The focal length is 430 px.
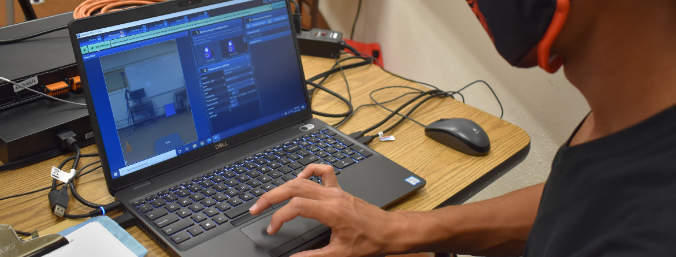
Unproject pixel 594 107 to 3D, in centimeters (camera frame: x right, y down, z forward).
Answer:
(27, -2, 46)

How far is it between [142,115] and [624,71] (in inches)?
26.0

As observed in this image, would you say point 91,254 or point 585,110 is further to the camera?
point 585,110

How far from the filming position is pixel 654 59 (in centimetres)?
38

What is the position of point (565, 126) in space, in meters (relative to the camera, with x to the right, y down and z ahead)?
(0.66, -0.01, 1.26)

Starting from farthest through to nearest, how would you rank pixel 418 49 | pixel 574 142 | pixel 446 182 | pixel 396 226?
pixel 418 49, pixel 446 182, pixel 396 226, pixel 574 142

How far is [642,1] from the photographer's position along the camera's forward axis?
35 centimetres

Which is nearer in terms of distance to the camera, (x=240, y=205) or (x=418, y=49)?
(x=240, y=205)

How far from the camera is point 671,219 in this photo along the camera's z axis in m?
0.38

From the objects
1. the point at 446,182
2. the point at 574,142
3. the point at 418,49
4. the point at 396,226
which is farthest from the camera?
the point at 418,49

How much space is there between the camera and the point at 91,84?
66 cm

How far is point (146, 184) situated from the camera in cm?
72

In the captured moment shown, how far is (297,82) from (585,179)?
0.58 meters

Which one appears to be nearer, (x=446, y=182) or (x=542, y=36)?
(x=542, y=36)

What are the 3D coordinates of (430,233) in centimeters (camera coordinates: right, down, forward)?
(15, 17, 69)

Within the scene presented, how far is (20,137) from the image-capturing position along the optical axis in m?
0.78

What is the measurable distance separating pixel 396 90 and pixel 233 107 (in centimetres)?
49

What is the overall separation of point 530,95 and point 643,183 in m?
0.99

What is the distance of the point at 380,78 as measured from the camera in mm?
1217

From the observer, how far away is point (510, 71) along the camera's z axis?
1356mm

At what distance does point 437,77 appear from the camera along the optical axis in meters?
1.62

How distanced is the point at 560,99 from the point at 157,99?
108 centimetres

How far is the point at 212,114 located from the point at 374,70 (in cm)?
59
